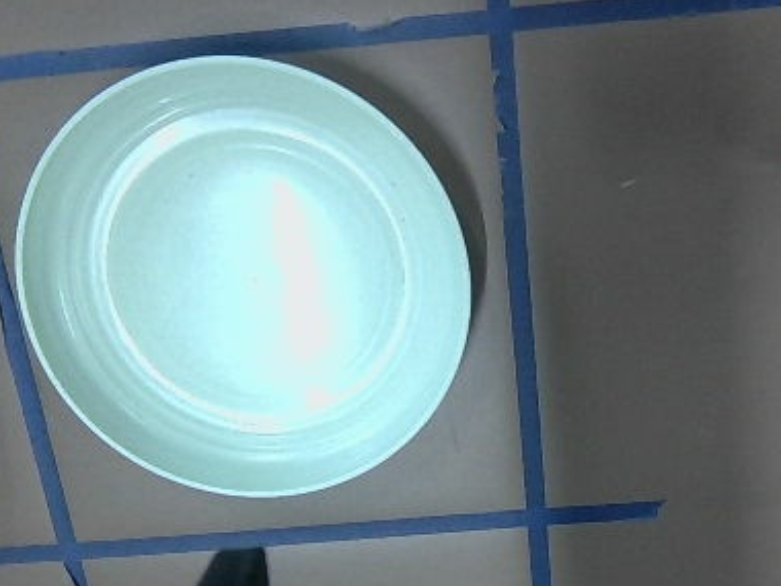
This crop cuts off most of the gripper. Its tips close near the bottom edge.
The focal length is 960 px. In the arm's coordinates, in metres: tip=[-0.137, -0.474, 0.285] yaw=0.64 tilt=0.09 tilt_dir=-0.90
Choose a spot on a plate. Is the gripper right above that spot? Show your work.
Plate: at (245, 276)
Spot straight below the gripper: (524, 234)
Gap right in the picture: about -0.126 m
Gap up in the picture: about -0.016 m
Picture right, in the arm's axes = (cos(yaw), sin(yaw)) = (cos(0.64), sin(0.64)) = (0.802, 0.597)
Picture up, in the arm's axes = (-sin(yaw), cos(yaw)) = (-0.597, 0.802)
Move = gap right * picture right + gap up * picture up = -0.126 * (0.802, 0.597) + (-0.016) * (-0.597, 0.802) = (-0.091, -0.088) m
Goal = tip + move = (-0.137, -0.474) + (-0.091, -0.088) = (-0.228, -0.562) m
Length of the move = sqrt((-0.091)^2 + (-0.088)^2) = 0.127 m
Lined up (within 0.02 m)? 0.127 >= 0.02, so no
